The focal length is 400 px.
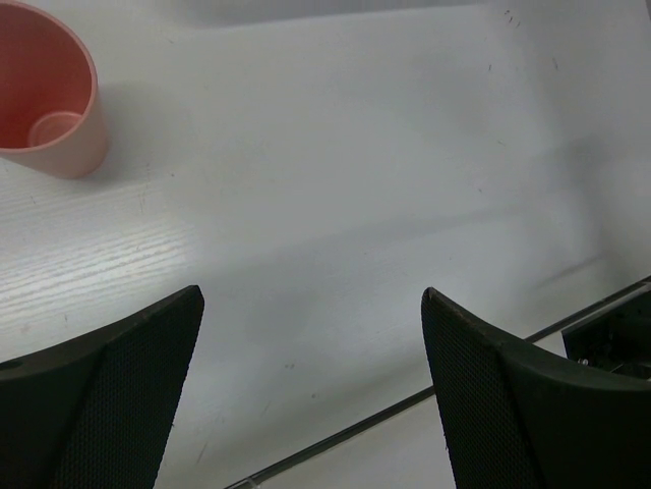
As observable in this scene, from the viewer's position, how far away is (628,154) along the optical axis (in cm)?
58.3

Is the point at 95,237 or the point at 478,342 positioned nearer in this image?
the point at 478,342

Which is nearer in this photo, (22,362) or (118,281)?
(22,362)

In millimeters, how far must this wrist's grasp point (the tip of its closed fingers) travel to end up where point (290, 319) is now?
247

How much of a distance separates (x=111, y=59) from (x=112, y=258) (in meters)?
0.175

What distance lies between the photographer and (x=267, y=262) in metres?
0.385

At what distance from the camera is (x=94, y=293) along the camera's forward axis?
1.091 ft

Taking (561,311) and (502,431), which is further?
(561,311)

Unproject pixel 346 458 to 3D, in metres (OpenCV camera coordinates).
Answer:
(0.021, 0.210, 0.397)

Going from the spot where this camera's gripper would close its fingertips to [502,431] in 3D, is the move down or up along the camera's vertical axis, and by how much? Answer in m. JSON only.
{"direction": "down", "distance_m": 0.020}

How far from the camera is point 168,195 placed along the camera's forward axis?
358 millimetres

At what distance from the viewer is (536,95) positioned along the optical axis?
0.526 metres

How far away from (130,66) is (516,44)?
468 millimetres

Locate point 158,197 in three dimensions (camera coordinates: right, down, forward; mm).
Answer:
(-149, -46, 355)

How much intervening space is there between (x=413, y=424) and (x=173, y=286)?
28.5cm

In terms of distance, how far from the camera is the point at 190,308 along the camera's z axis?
0.450 feet

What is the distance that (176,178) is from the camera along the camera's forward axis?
36.1 centimetres

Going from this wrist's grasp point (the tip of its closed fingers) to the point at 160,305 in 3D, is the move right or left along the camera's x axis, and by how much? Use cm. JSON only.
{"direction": "left", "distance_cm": 4.5}

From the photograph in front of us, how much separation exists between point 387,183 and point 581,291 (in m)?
0.319

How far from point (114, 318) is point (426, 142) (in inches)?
14.47

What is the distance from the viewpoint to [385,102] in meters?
0.442

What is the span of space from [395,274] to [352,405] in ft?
0.469

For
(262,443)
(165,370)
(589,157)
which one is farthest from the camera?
(589,157)

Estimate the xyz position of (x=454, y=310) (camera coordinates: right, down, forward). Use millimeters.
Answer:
(38, 18, 117)

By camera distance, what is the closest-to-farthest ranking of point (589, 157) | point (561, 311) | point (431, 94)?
point (431, 94), point (561, 311), point (589, 157)

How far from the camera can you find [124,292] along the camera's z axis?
341 millimetres

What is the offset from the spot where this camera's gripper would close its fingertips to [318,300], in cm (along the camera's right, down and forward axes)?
(-0.1, 3.5, 25.2)
